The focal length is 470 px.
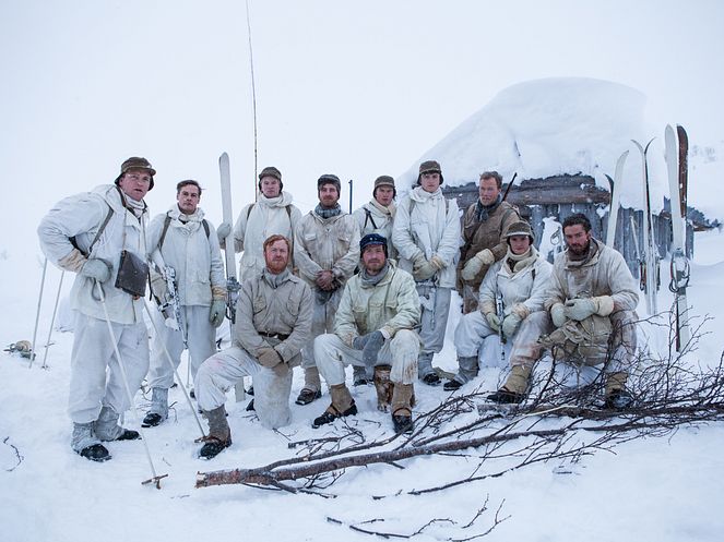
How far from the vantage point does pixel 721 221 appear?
9.88 meters

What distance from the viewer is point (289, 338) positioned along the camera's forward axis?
4023 mm

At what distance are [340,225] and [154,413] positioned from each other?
2500mm

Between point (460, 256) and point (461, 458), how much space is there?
280cm

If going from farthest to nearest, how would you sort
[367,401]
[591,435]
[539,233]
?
1. [539,233]
2. [367,401]
3. [591,435]

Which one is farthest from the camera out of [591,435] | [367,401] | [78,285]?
[367,401]

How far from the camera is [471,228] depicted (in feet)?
17.1

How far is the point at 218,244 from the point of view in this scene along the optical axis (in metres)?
4.75

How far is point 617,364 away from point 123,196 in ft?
13.7

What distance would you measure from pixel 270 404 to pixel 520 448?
82.5 inches

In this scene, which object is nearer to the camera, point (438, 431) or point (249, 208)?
point (438, 431)

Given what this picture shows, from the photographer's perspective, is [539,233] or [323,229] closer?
[323,229]

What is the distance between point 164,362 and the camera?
172 inches

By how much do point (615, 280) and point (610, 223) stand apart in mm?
2088

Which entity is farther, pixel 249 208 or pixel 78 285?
pixel 249 208

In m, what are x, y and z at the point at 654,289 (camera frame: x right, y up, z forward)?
(3.51, -0.22, 5.53)

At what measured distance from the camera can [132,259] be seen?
3624mm

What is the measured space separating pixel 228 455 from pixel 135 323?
4.30 feet

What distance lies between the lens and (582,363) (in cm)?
360

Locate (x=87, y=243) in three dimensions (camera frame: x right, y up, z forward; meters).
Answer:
(-2.08, 0.21, 3.60)

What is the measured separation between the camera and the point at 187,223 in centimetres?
457

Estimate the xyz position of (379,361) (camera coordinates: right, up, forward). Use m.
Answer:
(0.16, -0.81, 4.18)

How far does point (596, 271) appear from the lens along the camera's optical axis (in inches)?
156
